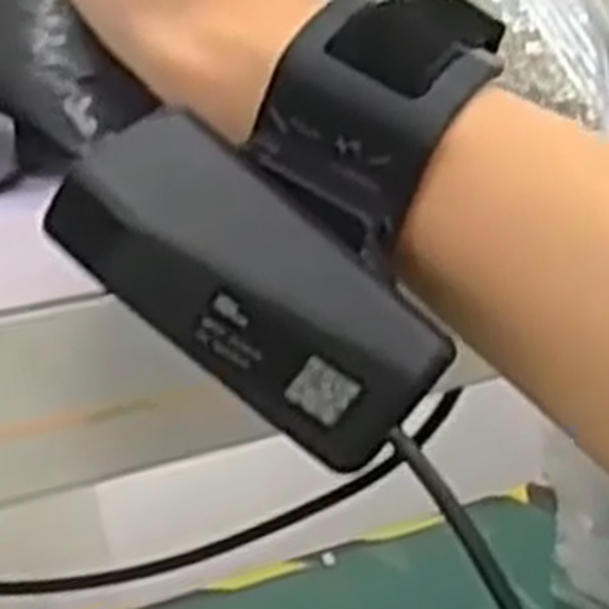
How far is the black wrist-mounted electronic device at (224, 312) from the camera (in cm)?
23.4
